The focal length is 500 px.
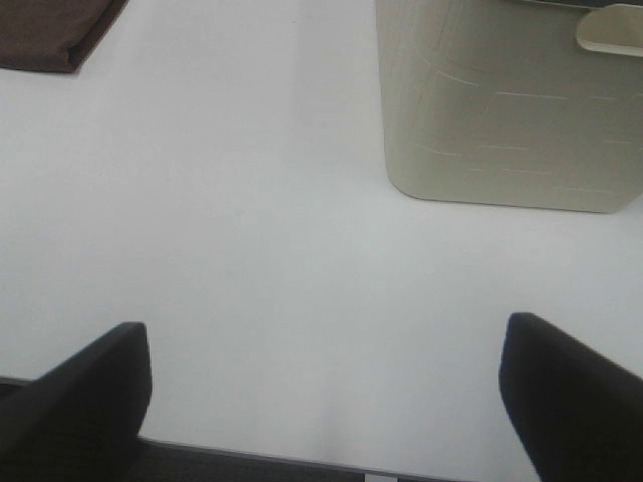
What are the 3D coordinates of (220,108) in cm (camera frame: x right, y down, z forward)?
(-9.5, -10.7, 47.1)

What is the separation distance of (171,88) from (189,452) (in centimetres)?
32.2

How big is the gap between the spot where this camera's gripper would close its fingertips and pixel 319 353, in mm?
239

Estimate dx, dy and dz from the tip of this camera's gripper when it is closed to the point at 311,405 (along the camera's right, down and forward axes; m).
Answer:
(-0.007, 0.088, 0.211)

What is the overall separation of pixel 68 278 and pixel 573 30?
14.13 inches

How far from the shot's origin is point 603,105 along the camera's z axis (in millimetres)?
322

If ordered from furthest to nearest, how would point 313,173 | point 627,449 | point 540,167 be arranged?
point 313,173
point 540,167
point 627,449

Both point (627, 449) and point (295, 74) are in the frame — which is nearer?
point (627, 449)

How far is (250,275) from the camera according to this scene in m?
0.38

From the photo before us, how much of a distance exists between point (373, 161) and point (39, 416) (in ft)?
1.30

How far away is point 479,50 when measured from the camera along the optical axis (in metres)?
0.29

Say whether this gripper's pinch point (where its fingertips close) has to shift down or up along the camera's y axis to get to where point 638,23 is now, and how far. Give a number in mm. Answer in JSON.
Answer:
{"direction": "up", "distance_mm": 137}

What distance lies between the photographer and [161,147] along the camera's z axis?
439 millimetres

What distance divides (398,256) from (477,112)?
0.419ft

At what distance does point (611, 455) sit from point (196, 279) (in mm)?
324

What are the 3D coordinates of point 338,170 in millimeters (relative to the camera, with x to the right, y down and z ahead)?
(14, -48, 445)

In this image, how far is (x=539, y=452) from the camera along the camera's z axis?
0.10m

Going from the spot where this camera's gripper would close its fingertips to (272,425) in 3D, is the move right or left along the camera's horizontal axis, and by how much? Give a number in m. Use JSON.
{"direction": "left", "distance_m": 0.031}

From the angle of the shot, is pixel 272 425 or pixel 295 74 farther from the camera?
pixel 295 74

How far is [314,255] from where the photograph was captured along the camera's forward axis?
394 mm

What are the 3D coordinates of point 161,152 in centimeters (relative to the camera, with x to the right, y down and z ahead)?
(-13.8, -6.2, 43.5)

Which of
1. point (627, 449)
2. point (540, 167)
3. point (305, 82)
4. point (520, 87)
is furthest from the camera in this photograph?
point (305, 82)

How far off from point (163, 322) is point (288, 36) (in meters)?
0.34

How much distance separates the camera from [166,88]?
478 millimetres

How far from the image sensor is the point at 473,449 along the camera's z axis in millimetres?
327

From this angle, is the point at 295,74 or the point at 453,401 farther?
the point at 295,74

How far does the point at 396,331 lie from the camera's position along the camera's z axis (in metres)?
0.37
